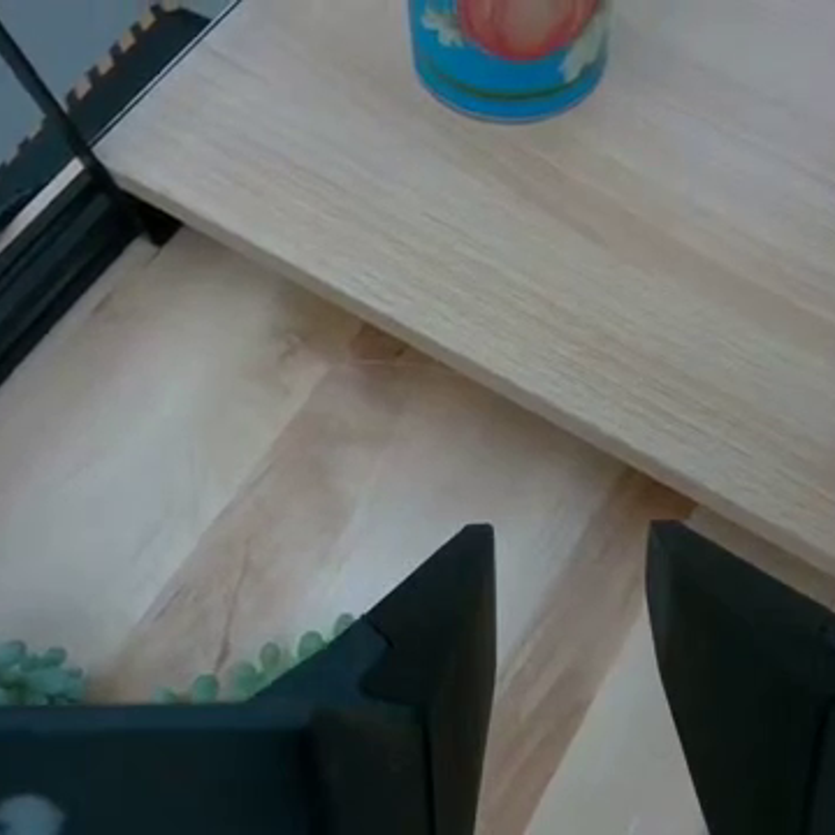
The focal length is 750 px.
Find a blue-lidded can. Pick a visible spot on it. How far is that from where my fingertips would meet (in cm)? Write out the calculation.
Where the fingertips would meet: pixel (570, 556), depth ≈ 11.0 cm
Blue-lidded can: pixel (506, 54), depth ≈ 22.4 cm
Forward = object depth - fingertip depth = 22.4 - 11.0 = 11.4 cm
Right of the fingertips ≈ -0.8 cm
Down from the fingertips ≈ -13.0 cm
Total distance = √(forward² + right² + down²) = √(11.4² + (-0.8)² + (-13.0)²) = 17.3 cm
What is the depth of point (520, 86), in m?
0.23
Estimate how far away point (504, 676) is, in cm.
22.7
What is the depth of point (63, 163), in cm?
27.2
